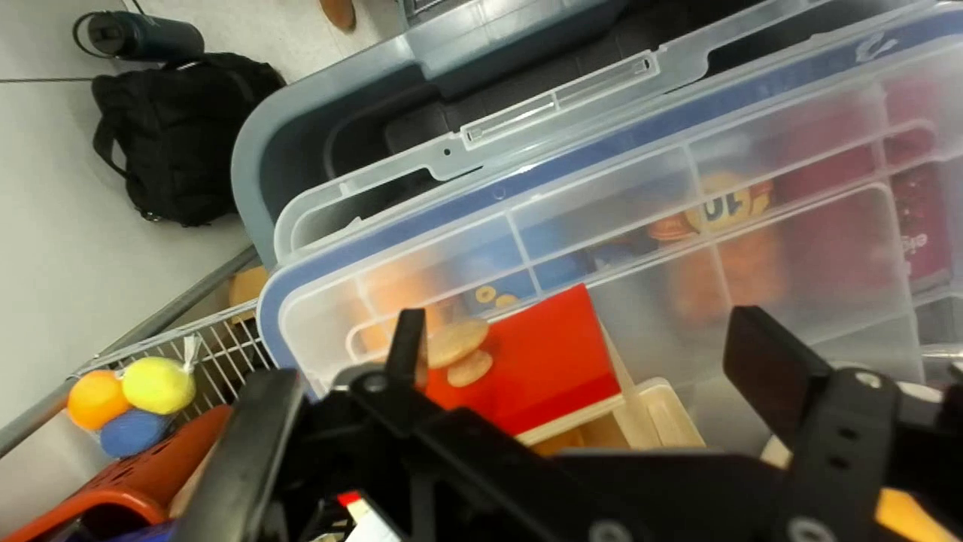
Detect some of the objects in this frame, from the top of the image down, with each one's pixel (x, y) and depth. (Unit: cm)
- dark green water bottle: [126, 35], 97.7 cm
- gray plastic bin: [323, 126], 41.1 cm
- black bag: [171, 131], 93.5 cm
- clear plastic storage box: [816, 184], 26.2 cm
- white wire basket: [232, 348], 68.4 cm
- yellow ball: [158, 385], 65.7 cm
- orange ball: [97, 398], 66.2 cm
- blue ball: [135, 431], 67.0 cm
- orange plastic basket: [136, 491], 51.4 cm

